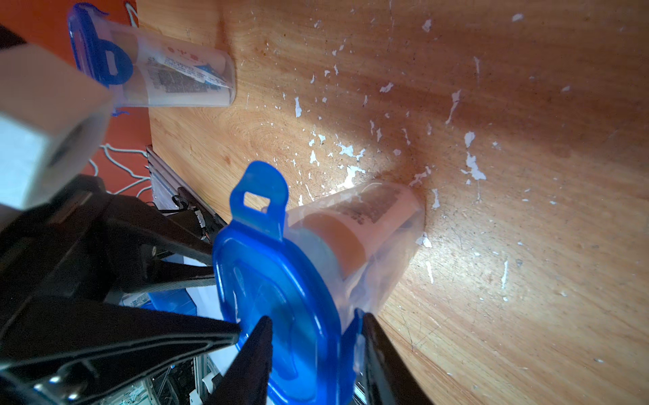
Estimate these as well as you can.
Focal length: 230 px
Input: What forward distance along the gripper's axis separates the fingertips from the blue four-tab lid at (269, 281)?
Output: ~0.7 cm
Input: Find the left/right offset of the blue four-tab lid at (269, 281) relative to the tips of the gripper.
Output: 2.1 cm to the left
